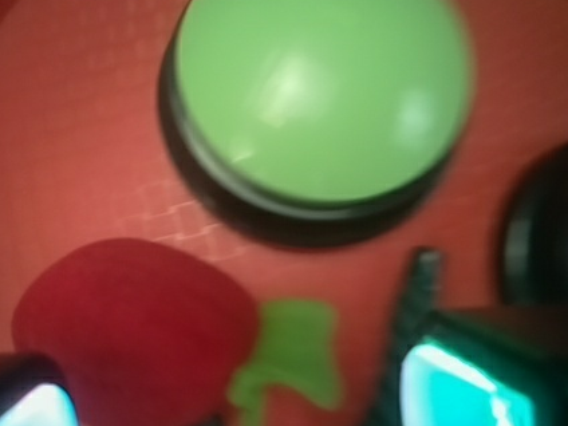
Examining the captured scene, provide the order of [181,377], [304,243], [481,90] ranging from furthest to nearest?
[481,90]
[304,243]
[181,377]

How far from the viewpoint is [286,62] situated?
0.100 meters

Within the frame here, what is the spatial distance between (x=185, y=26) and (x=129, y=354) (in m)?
0.076

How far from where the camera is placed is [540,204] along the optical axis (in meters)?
0.125

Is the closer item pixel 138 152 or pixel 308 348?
pixel 308 348

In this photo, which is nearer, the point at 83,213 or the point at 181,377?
the point at 181,377

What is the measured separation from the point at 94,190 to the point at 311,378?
84mm

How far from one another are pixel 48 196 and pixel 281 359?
8.6cm

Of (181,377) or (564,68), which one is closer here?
(181,377)

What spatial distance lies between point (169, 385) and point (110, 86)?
0.094m

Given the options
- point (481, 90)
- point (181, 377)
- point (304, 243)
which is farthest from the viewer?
point (481, 90)

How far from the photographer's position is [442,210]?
0.137 m

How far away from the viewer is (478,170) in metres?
0.140

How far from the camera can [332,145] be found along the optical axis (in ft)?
0.328

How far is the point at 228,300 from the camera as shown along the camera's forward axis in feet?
0.328

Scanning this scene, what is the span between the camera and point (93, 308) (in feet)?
0.298

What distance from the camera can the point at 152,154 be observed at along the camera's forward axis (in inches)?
5.23

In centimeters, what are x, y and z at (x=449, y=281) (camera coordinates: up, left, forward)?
(-2.0, -4.9, 13.3)

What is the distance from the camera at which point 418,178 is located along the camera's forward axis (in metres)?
0.105

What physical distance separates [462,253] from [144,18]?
125mm

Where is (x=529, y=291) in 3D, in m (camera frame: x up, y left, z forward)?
(-0.021, -0.067, 0.122)

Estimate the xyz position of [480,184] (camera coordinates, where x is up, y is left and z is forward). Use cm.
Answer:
(0.9, -6.1, 14.0)

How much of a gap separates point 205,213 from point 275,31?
56 millimetres
